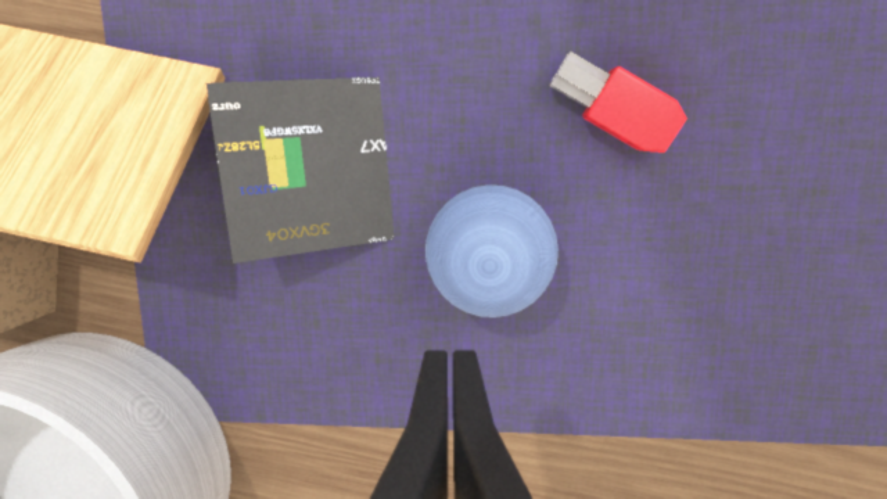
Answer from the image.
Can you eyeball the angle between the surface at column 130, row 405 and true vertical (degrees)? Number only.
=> 2
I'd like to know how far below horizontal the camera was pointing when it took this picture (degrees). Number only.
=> 77
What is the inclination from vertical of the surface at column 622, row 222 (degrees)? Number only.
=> 90
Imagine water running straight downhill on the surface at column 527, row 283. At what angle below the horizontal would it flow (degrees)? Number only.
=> 38
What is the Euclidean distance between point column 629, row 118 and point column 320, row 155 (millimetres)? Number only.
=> 103
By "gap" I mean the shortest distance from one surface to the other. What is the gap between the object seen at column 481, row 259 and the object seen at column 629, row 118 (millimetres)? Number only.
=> 32
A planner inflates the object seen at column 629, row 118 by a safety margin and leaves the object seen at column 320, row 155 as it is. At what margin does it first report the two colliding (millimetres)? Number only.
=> 58
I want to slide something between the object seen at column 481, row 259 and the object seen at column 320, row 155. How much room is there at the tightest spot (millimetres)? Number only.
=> 20
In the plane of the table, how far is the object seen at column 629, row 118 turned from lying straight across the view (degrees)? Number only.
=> 30
